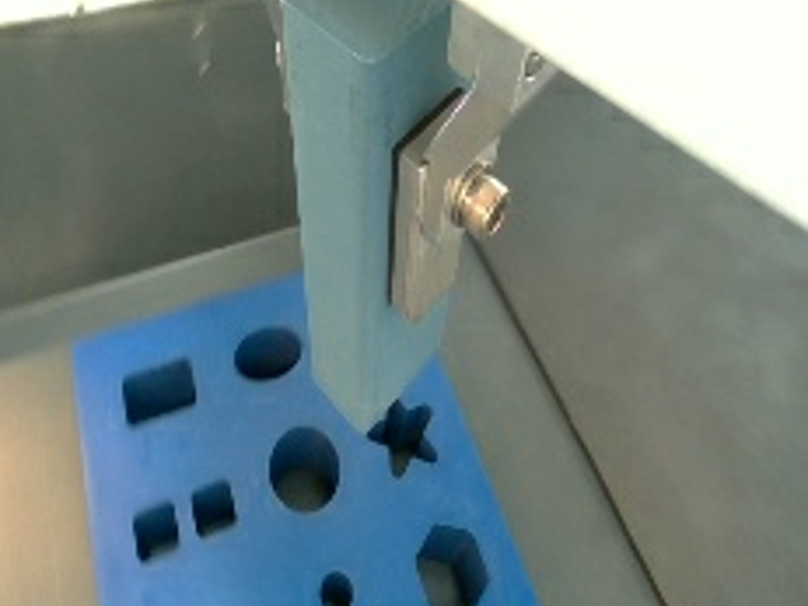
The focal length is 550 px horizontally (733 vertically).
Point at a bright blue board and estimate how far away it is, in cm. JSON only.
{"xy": [208, 583], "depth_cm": 29.6}
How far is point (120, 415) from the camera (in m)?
0.33
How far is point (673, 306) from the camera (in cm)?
38.2
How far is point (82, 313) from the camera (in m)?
0.41
